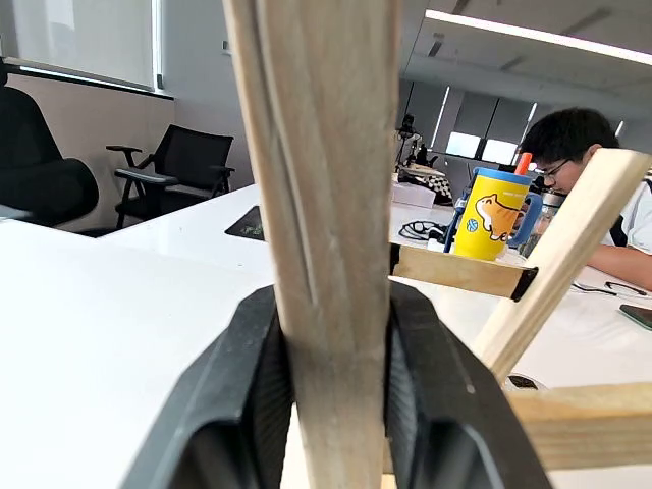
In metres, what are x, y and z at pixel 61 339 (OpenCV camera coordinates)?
(-0.247, 0.066, 0.281)

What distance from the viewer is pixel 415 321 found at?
0.218ft

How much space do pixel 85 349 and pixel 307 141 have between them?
1.061ft

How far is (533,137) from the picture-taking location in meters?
1.035

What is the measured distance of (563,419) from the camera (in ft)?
0.346

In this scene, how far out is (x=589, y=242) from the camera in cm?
14.3

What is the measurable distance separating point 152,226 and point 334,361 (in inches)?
24.22

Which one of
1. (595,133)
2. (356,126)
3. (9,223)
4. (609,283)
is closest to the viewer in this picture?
(356,126)

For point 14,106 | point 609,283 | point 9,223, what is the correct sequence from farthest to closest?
point 14,106 → point 609,283 → point 9,223

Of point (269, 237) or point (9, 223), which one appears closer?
point (269, 237)

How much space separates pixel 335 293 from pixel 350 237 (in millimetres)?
12

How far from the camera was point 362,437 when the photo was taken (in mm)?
79

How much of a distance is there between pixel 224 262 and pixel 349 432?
44.9cm

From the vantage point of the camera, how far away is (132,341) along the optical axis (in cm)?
29.5

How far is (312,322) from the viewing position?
2.57 inches

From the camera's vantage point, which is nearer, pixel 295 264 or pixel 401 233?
pixel 295 264

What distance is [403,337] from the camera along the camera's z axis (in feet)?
0.202

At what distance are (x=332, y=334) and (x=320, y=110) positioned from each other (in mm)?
44

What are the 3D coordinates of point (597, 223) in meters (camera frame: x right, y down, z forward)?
(0.118, -0.020, 0.138)

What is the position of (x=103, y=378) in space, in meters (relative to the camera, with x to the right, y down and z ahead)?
(-0.187, 0.091, 0.252)

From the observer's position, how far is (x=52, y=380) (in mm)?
240

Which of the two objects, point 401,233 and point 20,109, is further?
point 20,109

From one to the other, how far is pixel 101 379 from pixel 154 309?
0.349 ft
